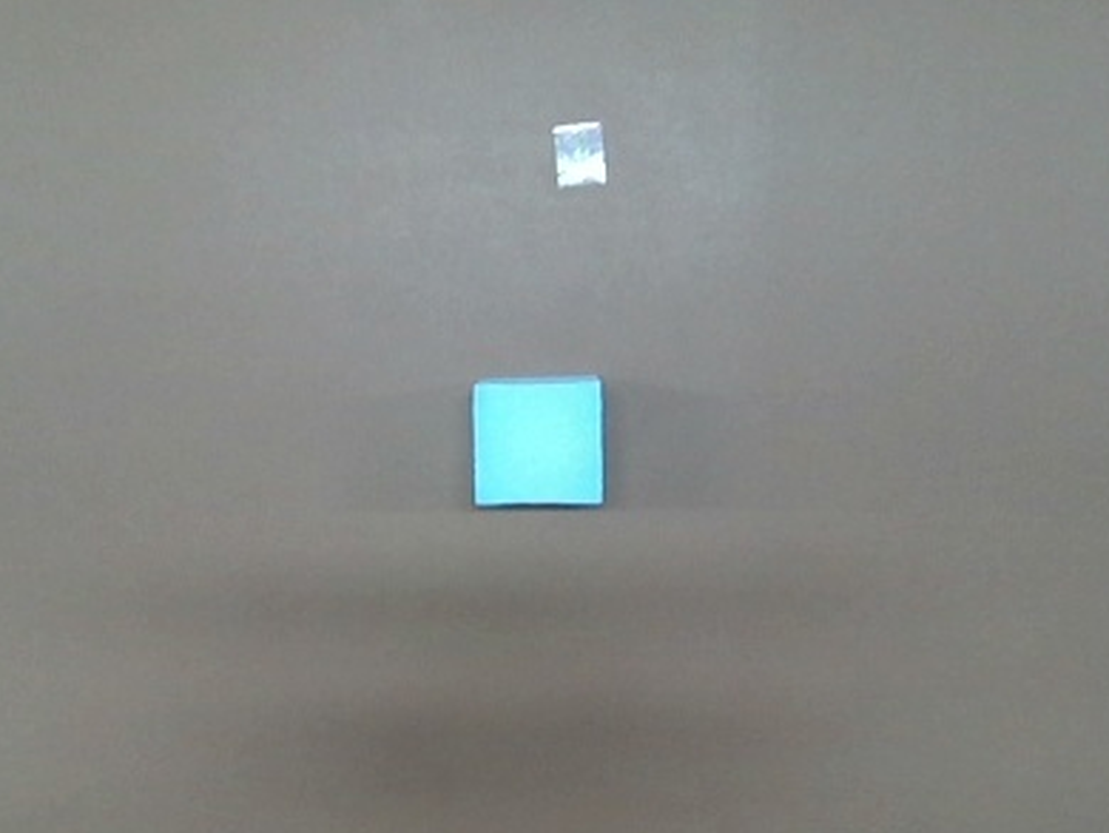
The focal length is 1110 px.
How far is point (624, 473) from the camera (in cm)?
58.8
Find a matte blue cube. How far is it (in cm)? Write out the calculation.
Location: (538, 427)
Opposite edges: (536, 378), (540, 503)
Span in the image = √((540 - 536)² + (503 - 378)²) = 125 px
True span ≈ 6.1 cm
Distance = focal length × true span / span in the image = 1110 × 6.1 / 125 = 54.2 cm
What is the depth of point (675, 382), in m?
0.578
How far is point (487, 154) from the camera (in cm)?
56.3
